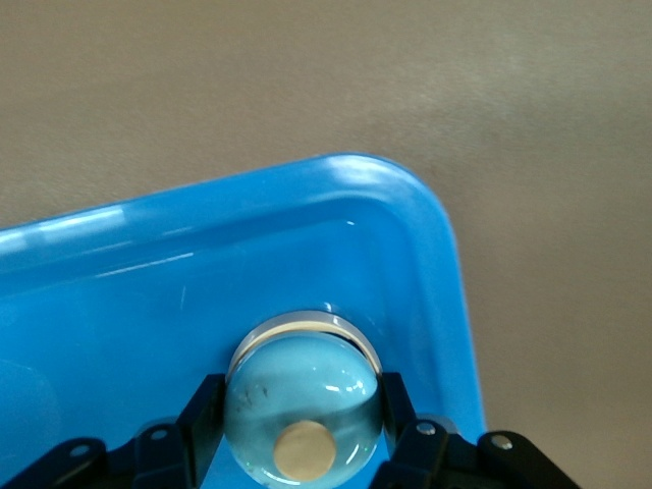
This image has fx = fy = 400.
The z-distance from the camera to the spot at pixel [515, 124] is 6.2 inches.
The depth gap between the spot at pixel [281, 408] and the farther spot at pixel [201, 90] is 0.8 inches.
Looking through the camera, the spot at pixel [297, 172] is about 4.8 inches away.
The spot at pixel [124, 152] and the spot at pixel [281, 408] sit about 4.4 inches from each other.
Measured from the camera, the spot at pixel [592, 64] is 6.1 inches away.
